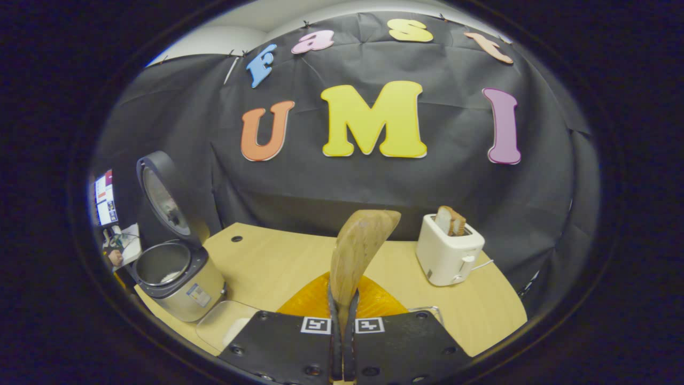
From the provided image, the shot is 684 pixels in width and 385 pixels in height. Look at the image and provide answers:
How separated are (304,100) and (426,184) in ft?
1.910

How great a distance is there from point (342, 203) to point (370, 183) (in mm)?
134

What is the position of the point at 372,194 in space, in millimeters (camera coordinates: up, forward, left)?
(54, 590, -112)

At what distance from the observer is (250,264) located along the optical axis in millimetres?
494

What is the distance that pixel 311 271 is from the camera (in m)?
0.477

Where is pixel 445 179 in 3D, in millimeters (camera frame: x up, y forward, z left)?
(106, 481, -337)

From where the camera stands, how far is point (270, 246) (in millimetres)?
617

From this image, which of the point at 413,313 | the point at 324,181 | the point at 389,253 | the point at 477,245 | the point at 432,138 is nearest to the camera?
the point at 413,313

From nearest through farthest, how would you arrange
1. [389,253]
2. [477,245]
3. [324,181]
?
[477,245] < [389,253] < [324,181]

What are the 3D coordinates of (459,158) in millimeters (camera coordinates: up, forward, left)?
(177, 435, -375)

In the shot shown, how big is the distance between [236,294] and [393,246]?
53.7 centimetres

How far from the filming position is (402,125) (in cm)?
47.4

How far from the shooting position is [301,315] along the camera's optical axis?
0.257ft

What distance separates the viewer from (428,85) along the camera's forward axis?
0.385 m

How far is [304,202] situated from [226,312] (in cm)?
53.2

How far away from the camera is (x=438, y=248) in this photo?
369 mm

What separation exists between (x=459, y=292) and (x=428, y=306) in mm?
108

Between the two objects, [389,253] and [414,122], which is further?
[389,253]

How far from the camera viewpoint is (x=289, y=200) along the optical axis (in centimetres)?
71.4

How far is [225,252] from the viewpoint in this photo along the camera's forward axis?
1.806 feet

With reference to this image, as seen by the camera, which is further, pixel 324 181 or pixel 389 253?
pixel 324 181

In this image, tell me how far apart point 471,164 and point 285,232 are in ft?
2.546
